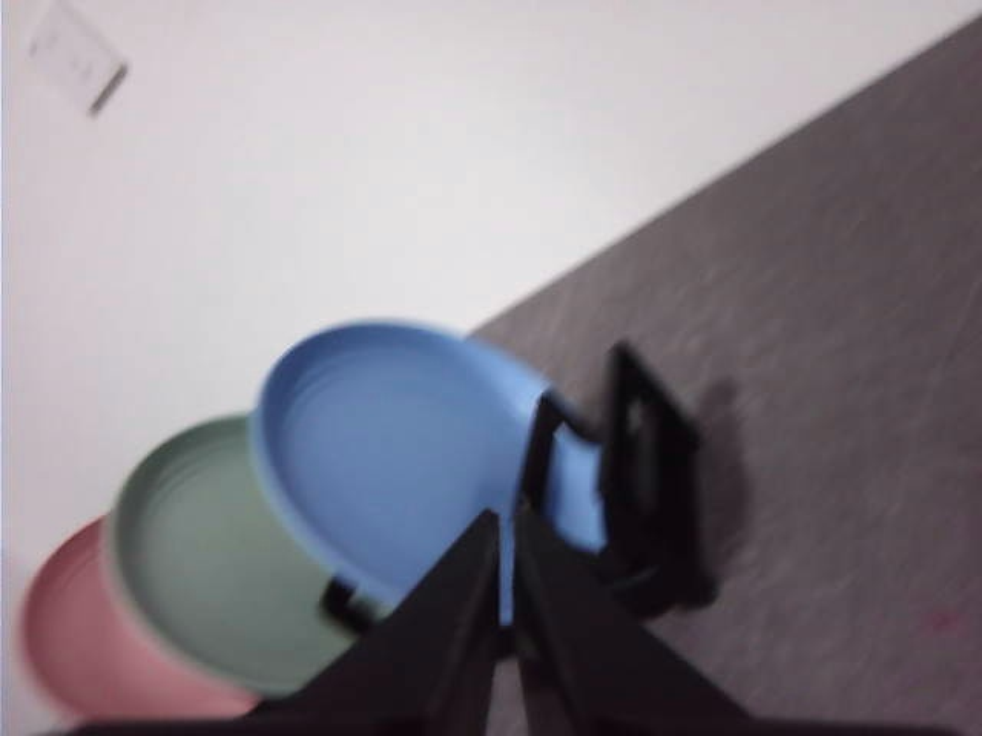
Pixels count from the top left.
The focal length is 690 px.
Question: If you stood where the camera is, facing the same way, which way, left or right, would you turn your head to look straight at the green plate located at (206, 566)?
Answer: left

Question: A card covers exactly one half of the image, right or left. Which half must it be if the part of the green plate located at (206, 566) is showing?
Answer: right

